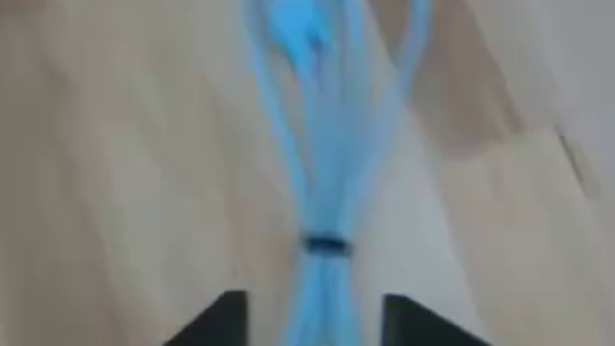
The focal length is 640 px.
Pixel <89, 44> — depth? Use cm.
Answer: 18.3 centimetres
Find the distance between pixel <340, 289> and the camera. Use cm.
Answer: 17.0 centimetres
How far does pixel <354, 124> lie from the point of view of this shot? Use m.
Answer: 0.180 metres
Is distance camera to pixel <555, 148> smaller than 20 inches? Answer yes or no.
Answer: yes
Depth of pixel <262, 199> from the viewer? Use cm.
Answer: 17.5 centimetres
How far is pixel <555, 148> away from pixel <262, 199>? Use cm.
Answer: 8.1 centimetres
